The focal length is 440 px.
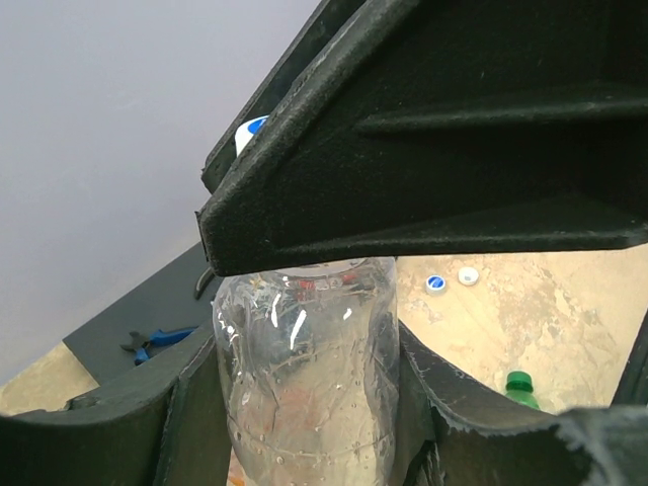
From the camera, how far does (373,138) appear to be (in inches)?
2.98

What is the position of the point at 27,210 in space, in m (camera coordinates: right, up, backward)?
(-0.399, 0.044, -0.592)

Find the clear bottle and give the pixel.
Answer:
[304,315]

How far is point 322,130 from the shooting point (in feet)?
0.24

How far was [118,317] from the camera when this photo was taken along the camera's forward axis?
66.6cm

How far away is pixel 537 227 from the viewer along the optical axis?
0.260 feet

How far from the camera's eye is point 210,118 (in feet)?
2.43

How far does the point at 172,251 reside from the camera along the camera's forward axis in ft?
2.57

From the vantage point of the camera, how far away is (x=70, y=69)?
1.846 feet

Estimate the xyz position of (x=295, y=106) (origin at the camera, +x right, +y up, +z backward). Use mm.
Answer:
(-5, 23, -74)

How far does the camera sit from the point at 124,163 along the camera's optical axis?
66.1cm

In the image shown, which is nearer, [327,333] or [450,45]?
[450,45]

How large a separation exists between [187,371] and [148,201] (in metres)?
0.68

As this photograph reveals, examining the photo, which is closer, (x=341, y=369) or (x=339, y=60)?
(x=339, y=60)

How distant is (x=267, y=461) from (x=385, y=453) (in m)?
0.03

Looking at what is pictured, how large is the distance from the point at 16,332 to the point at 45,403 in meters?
0.11

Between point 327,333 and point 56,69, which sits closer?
point 327,333
